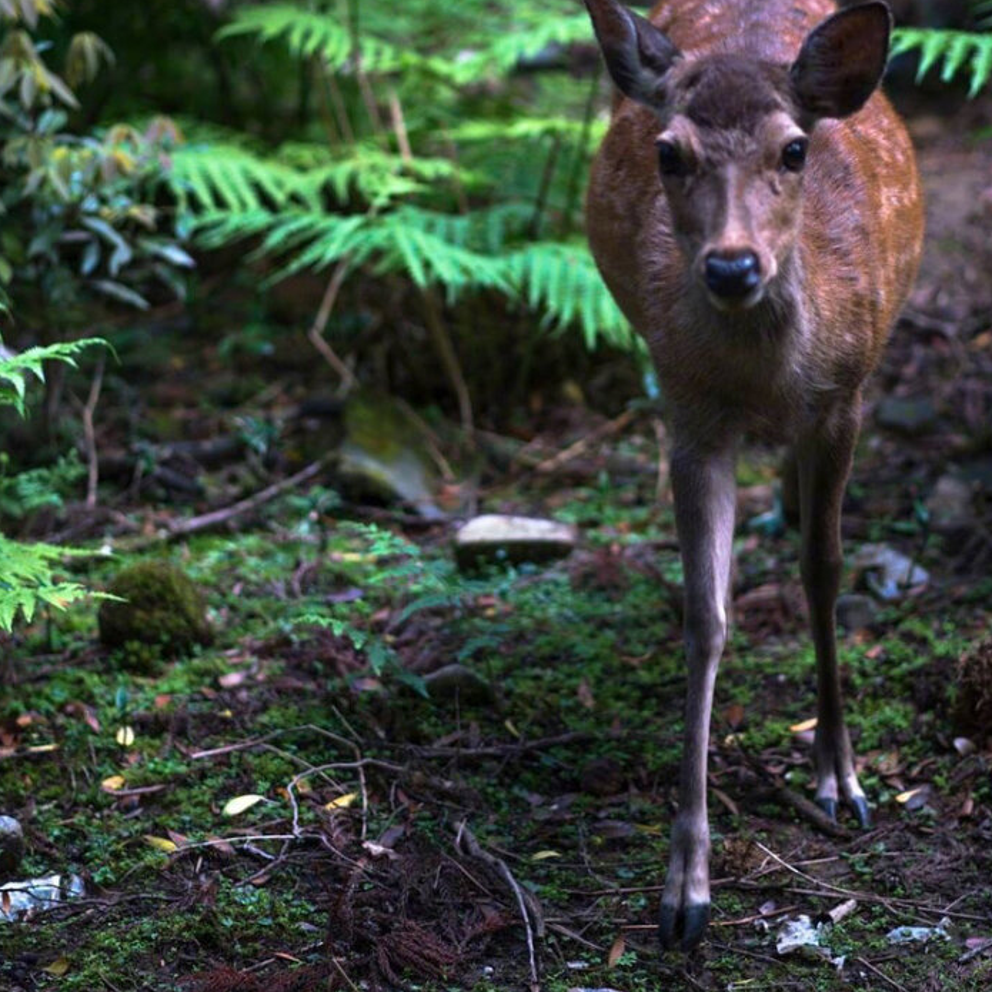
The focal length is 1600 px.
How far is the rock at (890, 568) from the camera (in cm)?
517.6
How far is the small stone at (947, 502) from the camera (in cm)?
546.9
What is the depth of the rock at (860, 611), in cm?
499.2
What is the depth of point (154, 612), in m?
4.79
